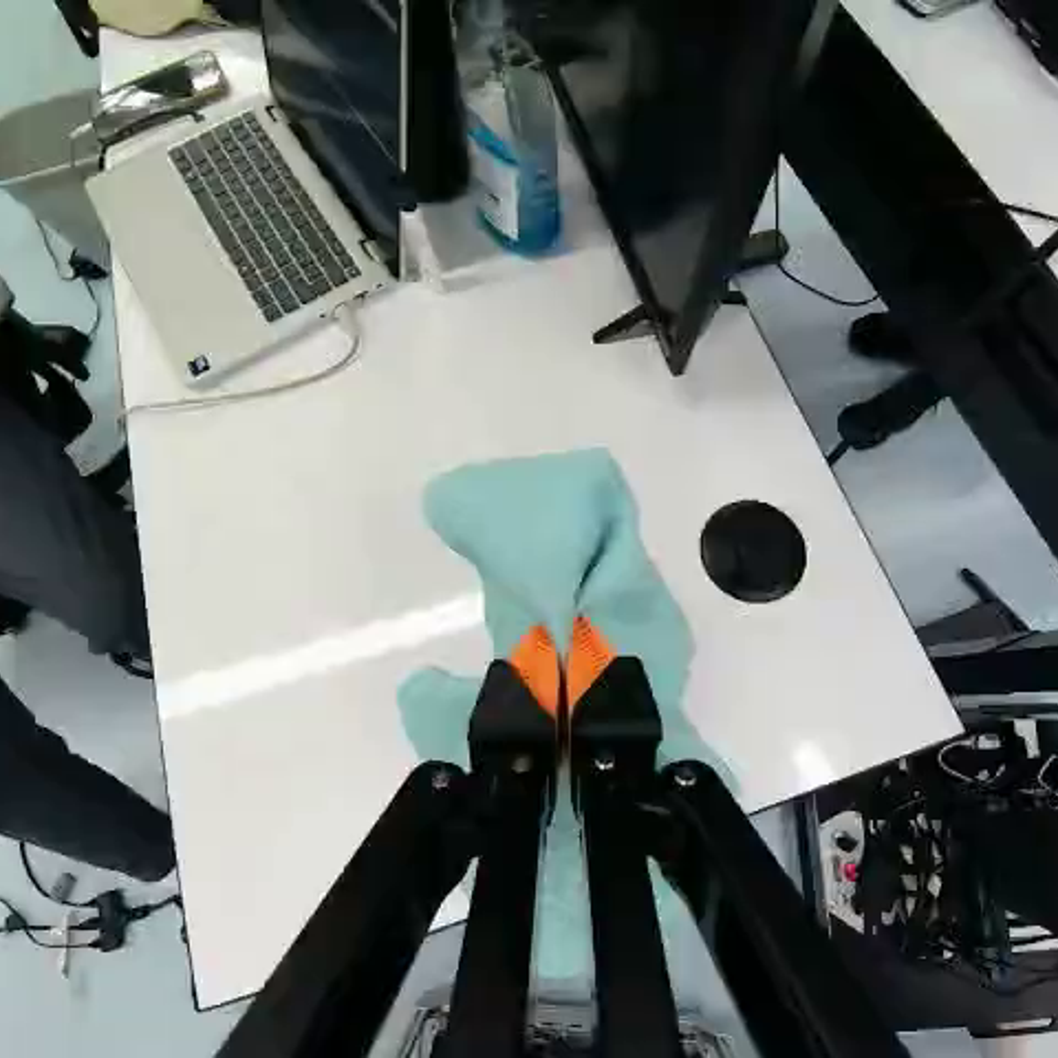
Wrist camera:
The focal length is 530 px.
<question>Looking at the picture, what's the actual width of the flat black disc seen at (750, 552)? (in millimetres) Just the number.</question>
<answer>90</answer>
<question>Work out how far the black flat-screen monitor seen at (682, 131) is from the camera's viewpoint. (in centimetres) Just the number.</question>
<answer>31.9</answer>
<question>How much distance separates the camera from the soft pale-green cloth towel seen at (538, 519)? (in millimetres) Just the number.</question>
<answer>206</answer>
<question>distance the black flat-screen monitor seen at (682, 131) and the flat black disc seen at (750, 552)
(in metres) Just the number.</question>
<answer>0.301</answer>
